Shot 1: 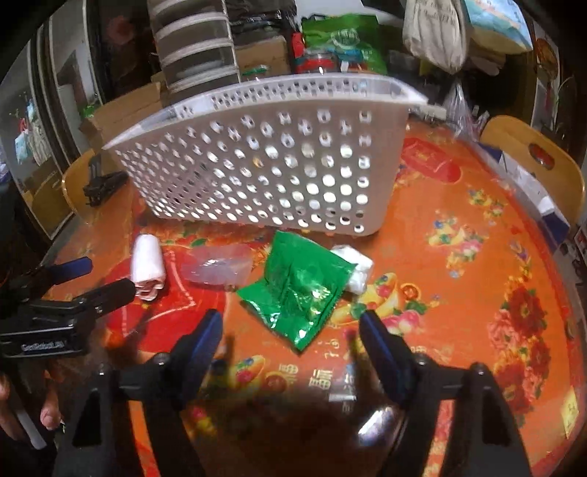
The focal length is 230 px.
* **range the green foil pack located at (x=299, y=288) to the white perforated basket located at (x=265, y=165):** 8.5 cm
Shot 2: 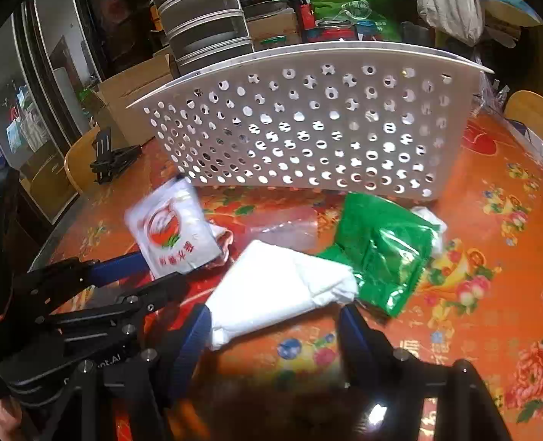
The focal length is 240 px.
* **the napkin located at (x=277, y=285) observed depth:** 12.4 cm
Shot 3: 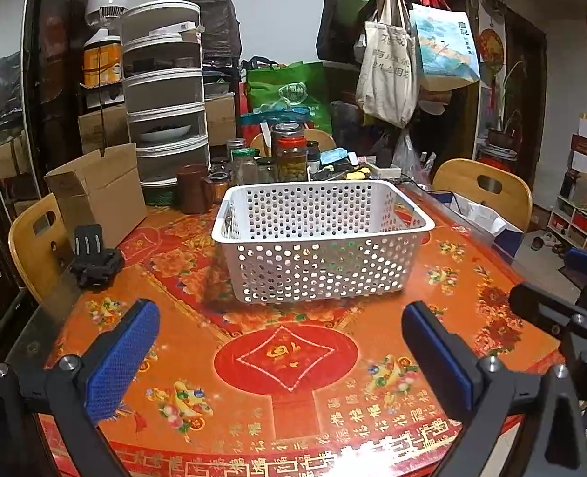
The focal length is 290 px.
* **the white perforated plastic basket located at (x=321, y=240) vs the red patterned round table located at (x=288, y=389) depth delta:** 4.7 cm
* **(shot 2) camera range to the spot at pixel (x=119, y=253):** 22.4 cm
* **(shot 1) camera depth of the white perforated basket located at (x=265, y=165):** 14.5 cm
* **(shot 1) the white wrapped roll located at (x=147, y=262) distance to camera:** 17.0 cm
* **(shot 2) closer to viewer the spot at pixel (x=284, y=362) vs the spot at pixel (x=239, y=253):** The spot at pixel (x=284, y=362)
